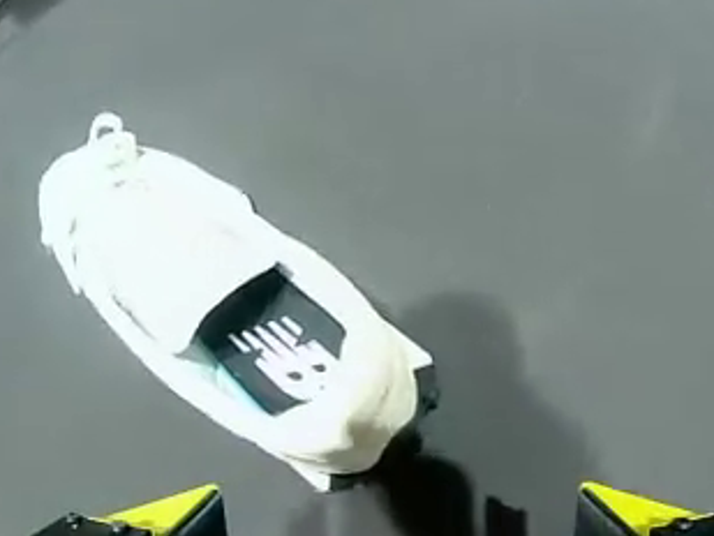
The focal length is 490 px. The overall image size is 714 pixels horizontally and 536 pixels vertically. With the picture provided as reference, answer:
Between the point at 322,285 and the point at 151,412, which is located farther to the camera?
the point at 151,412

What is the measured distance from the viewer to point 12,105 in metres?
0.405

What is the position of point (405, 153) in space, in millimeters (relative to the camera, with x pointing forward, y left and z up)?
(312, -30, 75)

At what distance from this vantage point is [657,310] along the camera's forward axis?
0.254 metres

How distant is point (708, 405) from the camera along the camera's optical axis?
0.229 m

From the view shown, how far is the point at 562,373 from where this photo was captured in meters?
0.251

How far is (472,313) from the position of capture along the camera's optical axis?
270 mm

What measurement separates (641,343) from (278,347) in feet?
0.670

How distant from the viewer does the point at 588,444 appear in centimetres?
23.5

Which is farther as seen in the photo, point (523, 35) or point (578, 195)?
point (523, 35)

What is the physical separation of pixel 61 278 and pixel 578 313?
0.353 m

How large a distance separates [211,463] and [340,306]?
143 mm

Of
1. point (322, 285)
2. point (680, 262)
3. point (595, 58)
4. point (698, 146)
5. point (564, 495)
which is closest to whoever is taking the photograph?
point (322, 285)

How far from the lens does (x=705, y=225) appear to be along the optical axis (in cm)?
26.8

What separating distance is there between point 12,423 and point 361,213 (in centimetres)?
29.8

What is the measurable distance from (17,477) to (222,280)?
252mm

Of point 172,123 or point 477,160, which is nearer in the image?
point 477,160

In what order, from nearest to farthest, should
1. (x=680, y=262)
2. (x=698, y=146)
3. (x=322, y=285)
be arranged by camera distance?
1. (x=322, y=285)
2. (x=680, y=262)
3. (x=698, y=146)

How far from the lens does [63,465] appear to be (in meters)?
0.270

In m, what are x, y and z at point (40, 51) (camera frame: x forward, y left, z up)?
(0.429, 0.359, 0.251)

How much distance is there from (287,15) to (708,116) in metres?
0.349

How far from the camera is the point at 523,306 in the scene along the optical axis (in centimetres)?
26.7

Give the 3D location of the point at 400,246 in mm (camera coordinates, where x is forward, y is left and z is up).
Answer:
(290, -26, 13)
